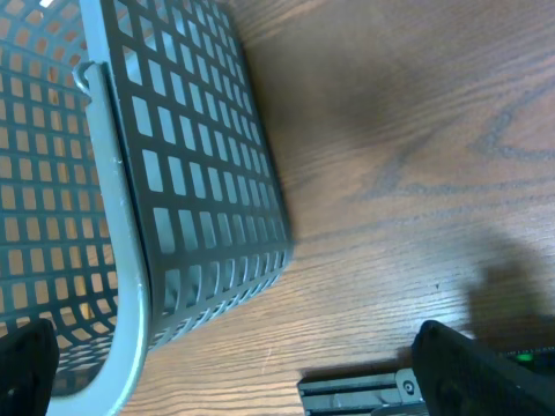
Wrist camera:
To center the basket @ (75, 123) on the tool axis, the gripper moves 7.4 inches left and 1.3 inches down.
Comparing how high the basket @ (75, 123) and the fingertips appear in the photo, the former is higher.
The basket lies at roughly 17.7 inches from the camera.
